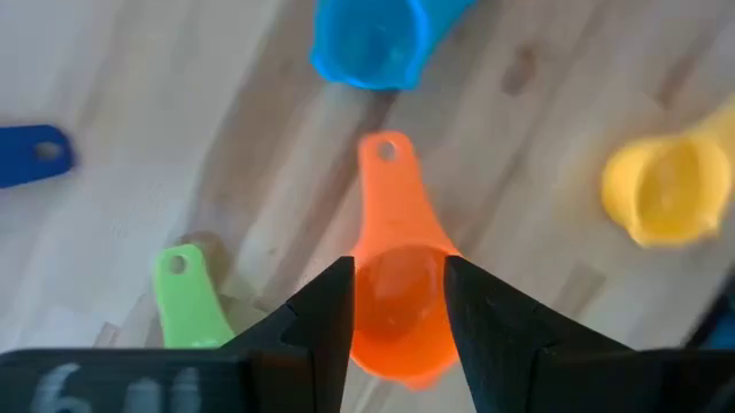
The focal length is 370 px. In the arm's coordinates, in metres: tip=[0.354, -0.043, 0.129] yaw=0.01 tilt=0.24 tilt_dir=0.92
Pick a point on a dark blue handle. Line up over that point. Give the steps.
Dark blue handle: pixel (37, 155)
Spot straight below the gripper: (364, 219)
Gap right in the picture ≈ -0.179 m
Gap up in the picture ≈ 0.034 m
Picture right, in the arm's axes = (cos(yaw), sin(yaw)) = (cos(0.01), sin(0.01)) = (1.000, 0.010)
Picture up, in the arm's axes = (-sin(yaw), cos(yaw)) = (-0.010, 1.000)
Move = gap right * picture right + gap up * picture up = -0.179 * (1.000, 0.010) + 0.034 * (-0.010, 1.000) = (-0.179, 0.032) m
Target = tip + move = (0.354, -0.043) + (-0.179, 0.032) = (0.175, -0.011) m
Distance to move = sqrt((-0.179)^2 + 0.032^2) = 0.182 m
Lined up already (within 0.02 m)? 0.182 >= 0.02, so no
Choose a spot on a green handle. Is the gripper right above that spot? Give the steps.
Green handle: pixel (195, 326)
Spot straight below the gripper: (364, 219)
Gap right in the picture ≈ -0.097 m
Gap up in the picture ≈ -0.065 m
Picture right, in the arm's axes = (cos(yaw), sin(yaw)) = (cos(0.01), sin(0.01)) = (1.000, 0.010)
Picture up, in the arm's axes = (-sin(yaw), cos(yaw)) = (-0.010, 1.000)
Move = gap right * picture right + gap up * picture up = -0.097 * (1.000, 0.010) + (-0.065) * (-0.010, 1.000) = (-0.096, -0.066) m
Target = tip + move = (0.354, -0.043) + (-0.096, -0.066) = (0.258, -0.109) m
Distance to move = sqrt((-0.096)^2 + (-0.066)^2) = 0.116 m
Lined up (within 0.02 m)? 0.116 >= 0.02, so no
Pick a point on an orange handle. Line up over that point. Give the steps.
Orange handle: pixel (399, 219)
Spot straight below the gripper: (364, 219)
Gap right in the picture ≈ 0.019 m
Gap up in the picture ≈ 0.000 m
Picture right, in the arm's axes = (cos(yaw), sin(yaw)) = (cos(0.01), sin(0.01)) = (1.000, 0.010)
Picture up, in the arm's axes = (-sin(yaw), cos(yaw)) = (-0.010, 1.000)
Move = gap right * picture right + gap up * picture up = 0.019 * (1.000, 0.010) + 0.000 * (-0.010, 1.000) = (0.019, 0.000) m
Target = tip + move = (0.354, -0.043) + (0.019, 0.000) = (0.373, -0.043) m
Distance to move = sqrt(0.019^2 + 0.000^2) = 0.019 m
Lined up already (within 0.02 m)? 0.019 < 0.02, so yes
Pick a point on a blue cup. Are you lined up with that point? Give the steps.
Blue cup: pixel (379, 36)
Spot straight below the gripper: (364, 219)
Gap right in the picture ≈ 0.015 m
Gap up in the picture ≈ 0.103 m
Picture right, in the arm's axes = (cos(yaw), sin(yaw)) = (cos(0.01), sin(0.01)) = (1.000, 0.010)
Picture up, in the arm's axes = (-sin(yaw), cos(yaw)) = (-0.010, 1.000)
Move = gap right * picture right + gap up * picture up = 0.015 * (1.000, 0.010) + 0.103 * (-0.010, 1.000) = (0.014, 0.103) m
Target = tip + move = (0.354, -0.043) + (0.014, 0.103) = (0.368, 0.060) m
Distance to move = sqrt(0.014^2 + 0.103^2) = 0.104 m
Lined up (within 0.02 m)? 0.104 >= 0.02, so no
